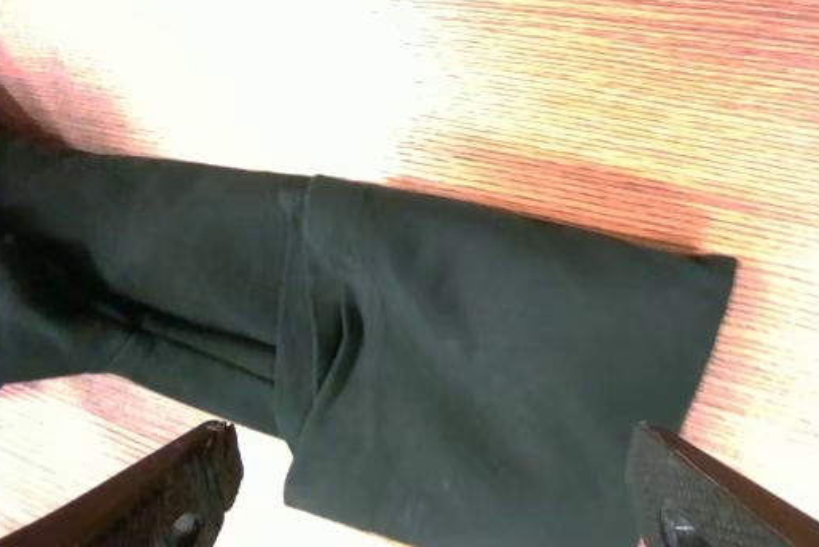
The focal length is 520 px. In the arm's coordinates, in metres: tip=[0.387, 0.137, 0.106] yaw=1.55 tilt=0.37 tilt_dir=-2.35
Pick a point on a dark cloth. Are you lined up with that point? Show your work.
Dark cloth: pixel (450, 338)
Where the gripper would land: (510, 301)
Error right in the image ≈ -0.024 m
Error up in the image ≈ -0.016 m
Image right, in the arm's axes = (cos(yaw), sin(yaw)) = (cos(1.55), sin(1.55)) = (0.021, 1.000)
Image up, in the arm's axes = (-sin(yaw), cos(yaw)) = (-1.000, 0.021)
Move = error right × image right + error up × image up = -0.024 × (0.021, 1.000) + (-0.016) × (-1.000, 0.021) = (0.015, -0.024) m
New position = tip + move = (0.387, 0.137) + (0.015, -0.024) = (0.402, 0.113) m
Distance to move = √(0.015² + (-0.024)²) = 0.028 m
Lined up (within 0.02 m)? 0.028 ≥ 0.02, so no
